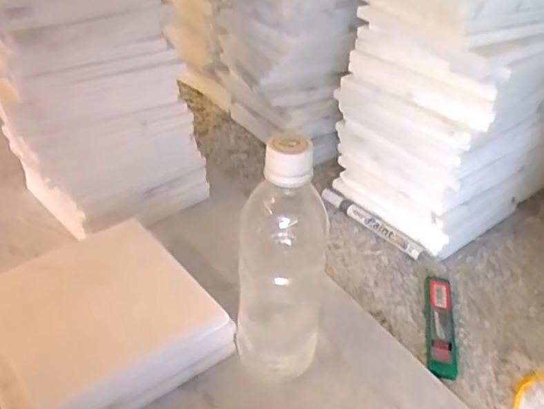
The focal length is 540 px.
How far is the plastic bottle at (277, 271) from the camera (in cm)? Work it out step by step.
Opposite edges: (291, 131), (275, 381)
Physical span across the line of sight ~ 18.5 cm
Span in pixels = sqrt((291 - 275)**2 + (381 - 131)**2) = 251 px
Distance = focal length * physical span / span in pixels = 540 * 18.5 / 251 = 39.8 cm
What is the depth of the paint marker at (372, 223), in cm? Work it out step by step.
Opposite edges: (322, 190), (420, 254)
Physical span across the line of sight ~ 13.4 cm
Span in pixels = sqrt((420 - 322)**2 + (254 - 190)**2) = 117 px
Distance = focal length * physical span / span in pixels = 540 * 13.4 / 117 = 61.8 cm
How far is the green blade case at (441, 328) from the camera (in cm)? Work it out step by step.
Opposite edges: (438, 277), (443, 378)
Physical span across the line of sight ~ 9.3 cm
Span in pixels = sqrt((443 - 438)**2 + (378 - 277)**2) = 101 px
Distance = focal length * physical span / span in pixels = 540 * 9.3 / 101 = 49.7 cm
